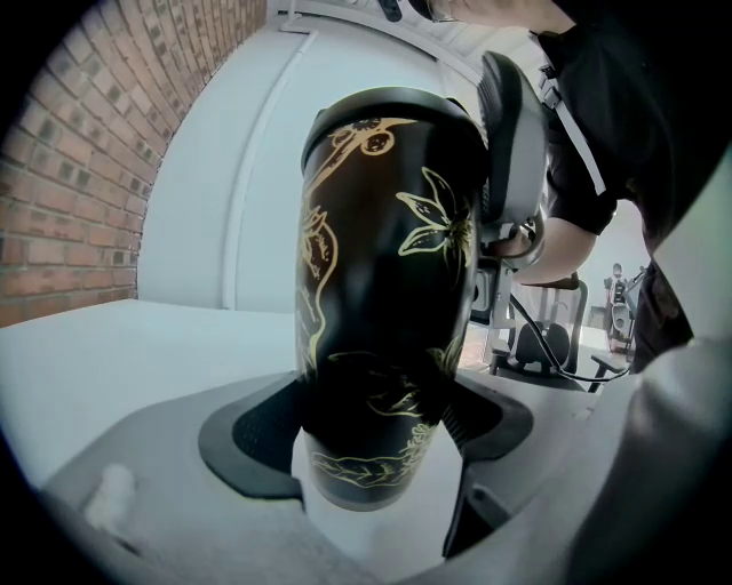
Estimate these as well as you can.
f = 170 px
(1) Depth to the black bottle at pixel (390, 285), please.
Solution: 6.3cm
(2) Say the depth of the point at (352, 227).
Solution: 6.3cm
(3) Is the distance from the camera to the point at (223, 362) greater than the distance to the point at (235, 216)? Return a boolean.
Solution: false
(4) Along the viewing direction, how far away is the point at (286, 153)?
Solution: 48.2cm
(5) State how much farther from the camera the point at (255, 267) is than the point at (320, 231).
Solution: 42.1cm
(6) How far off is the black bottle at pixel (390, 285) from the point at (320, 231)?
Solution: 3.7cm
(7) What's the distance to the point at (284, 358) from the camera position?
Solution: 26.9cm
